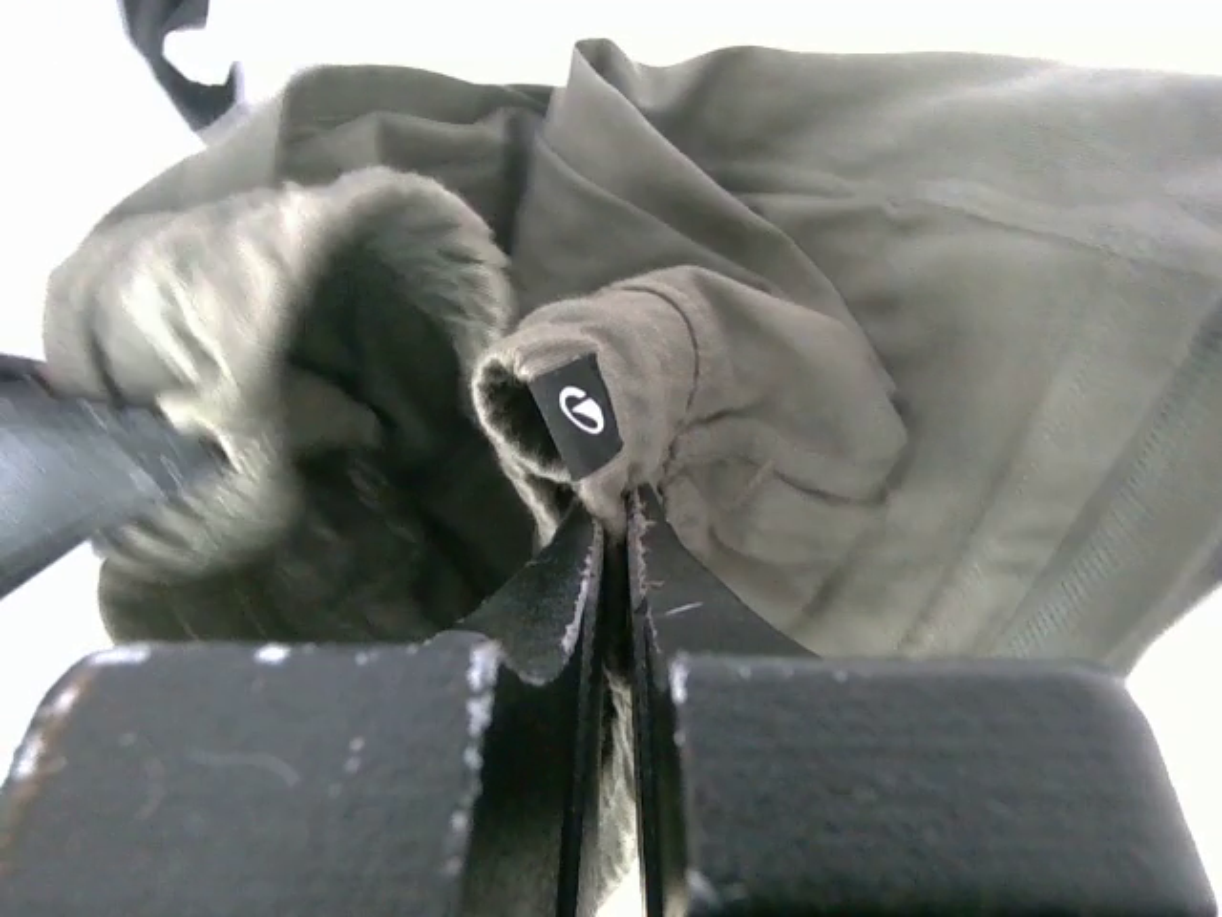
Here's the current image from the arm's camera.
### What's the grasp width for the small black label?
13 mm

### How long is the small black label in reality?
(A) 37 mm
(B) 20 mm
B

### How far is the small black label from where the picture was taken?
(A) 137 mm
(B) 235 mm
A

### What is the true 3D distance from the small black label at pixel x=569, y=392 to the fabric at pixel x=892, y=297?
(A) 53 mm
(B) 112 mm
B

